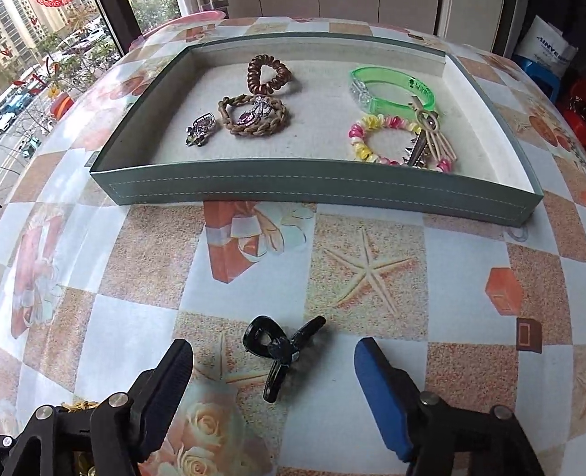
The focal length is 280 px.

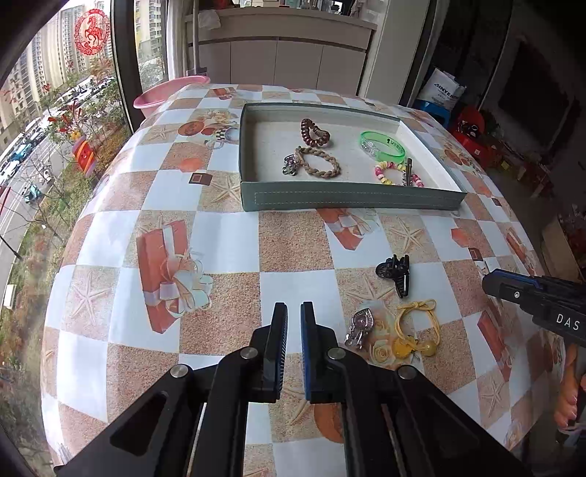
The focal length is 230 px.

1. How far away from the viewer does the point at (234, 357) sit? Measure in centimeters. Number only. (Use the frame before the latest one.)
12.0
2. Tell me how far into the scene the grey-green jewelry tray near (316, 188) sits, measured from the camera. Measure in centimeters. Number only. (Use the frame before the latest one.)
14.8
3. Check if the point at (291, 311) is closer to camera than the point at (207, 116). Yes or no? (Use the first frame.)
Yes.
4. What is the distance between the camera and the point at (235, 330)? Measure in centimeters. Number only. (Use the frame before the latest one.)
12.6
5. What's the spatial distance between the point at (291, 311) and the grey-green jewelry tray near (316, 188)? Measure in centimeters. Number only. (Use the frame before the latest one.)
6.6
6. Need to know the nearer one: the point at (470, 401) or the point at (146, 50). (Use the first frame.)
point at (470, 401)
